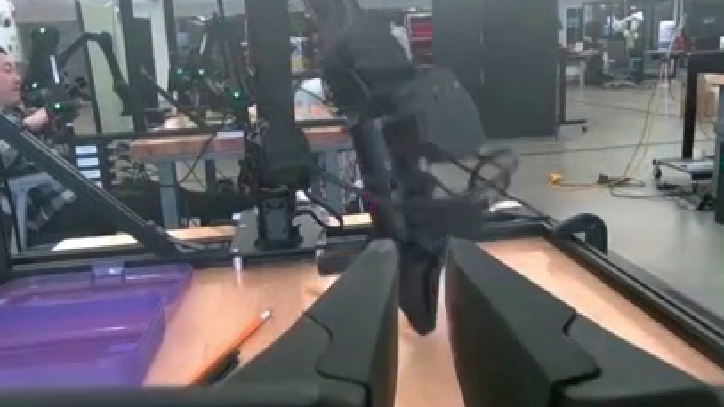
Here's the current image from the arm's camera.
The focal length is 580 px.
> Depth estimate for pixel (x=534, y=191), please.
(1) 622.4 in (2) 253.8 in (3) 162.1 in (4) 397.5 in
(3) 162.1 in
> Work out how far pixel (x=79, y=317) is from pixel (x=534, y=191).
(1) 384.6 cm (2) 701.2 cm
(1) 384.6 cm
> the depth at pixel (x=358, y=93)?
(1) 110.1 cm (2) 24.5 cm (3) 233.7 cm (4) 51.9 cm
(4) 51.9 cm
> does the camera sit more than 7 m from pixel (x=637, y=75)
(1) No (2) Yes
(1) No
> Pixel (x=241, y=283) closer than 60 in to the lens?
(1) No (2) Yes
(2) Yes
